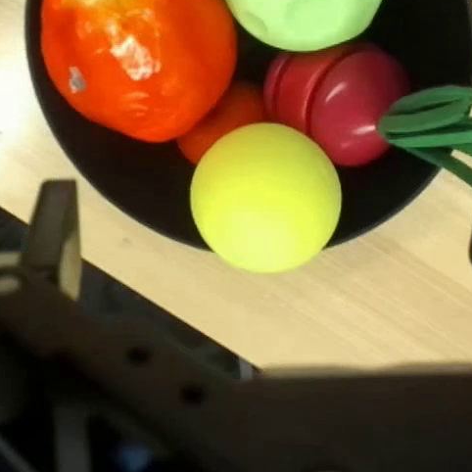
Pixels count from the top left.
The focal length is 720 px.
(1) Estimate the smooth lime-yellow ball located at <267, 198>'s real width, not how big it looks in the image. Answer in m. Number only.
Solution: 0.058
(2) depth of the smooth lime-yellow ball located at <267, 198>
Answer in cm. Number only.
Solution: 27.1
